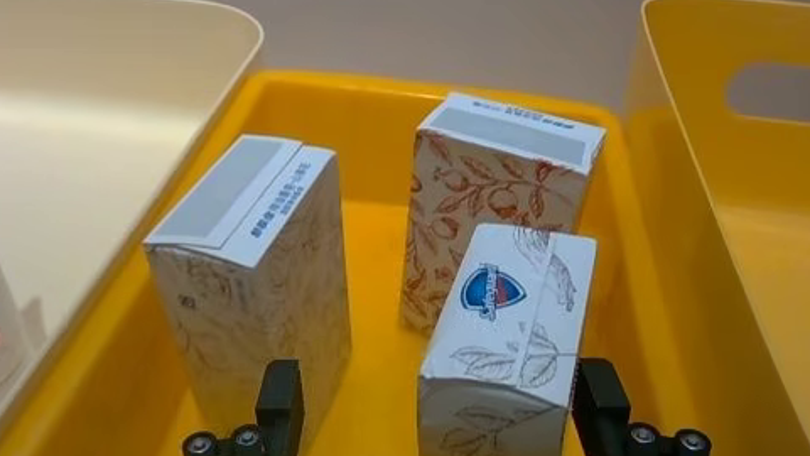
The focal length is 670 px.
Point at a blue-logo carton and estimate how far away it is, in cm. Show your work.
Location: (507, 352)
Opposite edges: (424, 359), (572, 384)
Size in pixels = sqrt((572 - 424)**2 + (384 - 359)**2) = 150 px
True size ~ 3.4 cm
Depth = focal length * true size / size in pixels = 670 * 3.4 / 150 = 15.2 cm
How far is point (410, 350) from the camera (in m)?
0.29
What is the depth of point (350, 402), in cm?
26.6
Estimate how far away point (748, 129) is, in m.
0.35
